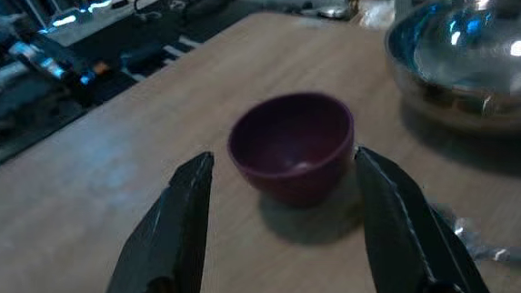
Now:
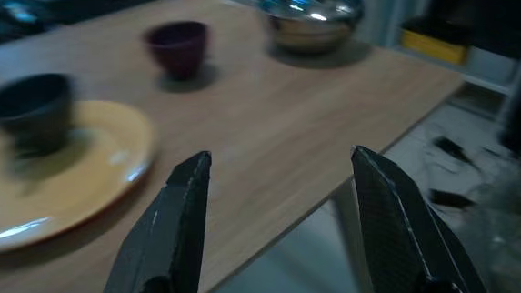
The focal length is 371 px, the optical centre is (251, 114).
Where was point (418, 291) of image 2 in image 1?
on the gripper
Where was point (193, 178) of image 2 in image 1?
on the gripper
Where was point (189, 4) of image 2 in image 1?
[252, 27]
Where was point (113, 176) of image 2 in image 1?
out of view
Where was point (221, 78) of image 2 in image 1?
hidden
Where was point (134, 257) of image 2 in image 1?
on the gripper
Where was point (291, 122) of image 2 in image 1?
out of view
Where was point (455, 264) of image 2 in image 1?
on the gripper
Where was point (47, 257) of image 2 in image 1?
out of view
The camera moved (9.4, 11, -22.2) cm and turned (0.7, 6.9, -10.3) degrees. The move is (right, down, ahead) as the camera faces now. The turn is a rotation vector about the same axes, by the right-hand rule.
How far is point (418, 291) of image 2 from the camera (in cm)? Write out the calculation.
Same point in image 1: it moves with the camera, so can't triangulate
Depth by eye ≈ 6.7 cm
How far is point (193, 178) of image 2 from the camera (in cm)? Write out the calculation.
Same point in image 1: it moves with the camera, so can't triangulate
Depth by eye ≈ 8.9 cm
